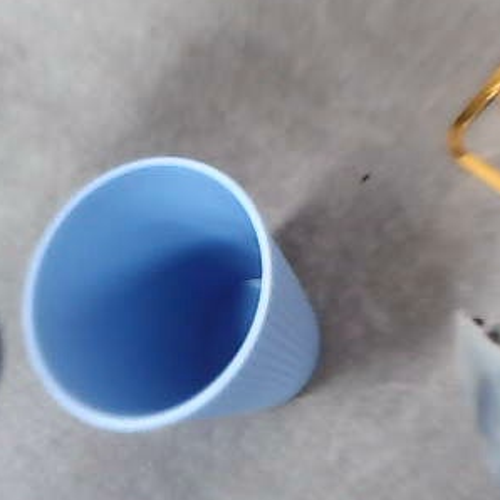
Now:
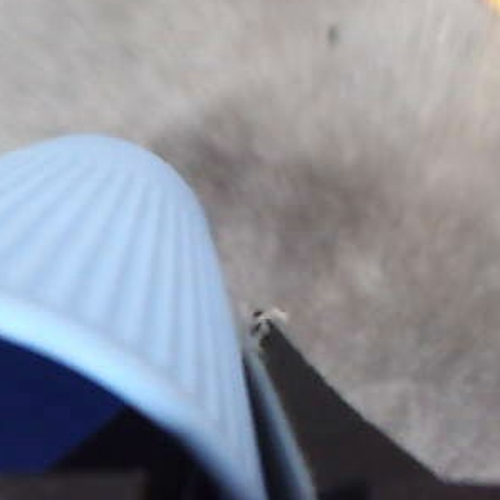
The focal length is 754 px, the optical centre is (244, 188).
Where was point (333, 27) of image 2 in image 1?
[366, 174]
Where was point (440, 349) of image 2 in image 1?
[420, 364]
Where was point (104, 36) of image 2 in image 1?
[229, 171]
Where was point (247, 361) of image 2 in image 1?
on the gripper
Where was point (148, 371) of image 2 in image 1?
moved
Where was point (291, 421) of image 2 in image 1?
on the gripper
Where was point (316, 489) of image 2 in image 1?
on the gripper
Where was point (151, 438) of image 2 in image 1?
on the gripper
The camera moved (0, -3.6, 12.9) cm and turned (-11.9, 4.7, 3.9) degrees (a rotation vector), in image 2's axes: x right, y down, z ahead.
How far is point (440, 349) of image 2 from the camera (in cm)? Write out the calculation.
Match in image 1: (420, 364)
Lens distortion: small
With the camera's turn undone = (420, 364) rotated by (11.9, -4.7, -3.9) degrees = (358, 193)
Parallax in y = 193 - 349 = -156 px
Pixels from centre = 193 - 188 = 5 px
Depth = (focal length * move down - pixels from centre * move ahead) / parallax = (754 * (-3.6) - 5 * 12.9) / (-156) = (-2714.4 - 64.5) / (-156) = -2778.9 / (-156) = 17.8 cm
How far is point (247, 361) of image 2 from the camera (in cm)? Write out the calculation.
Match in image 1: it moves with the camera, so can't triangulate
Estimated depth: about 11.2 cm
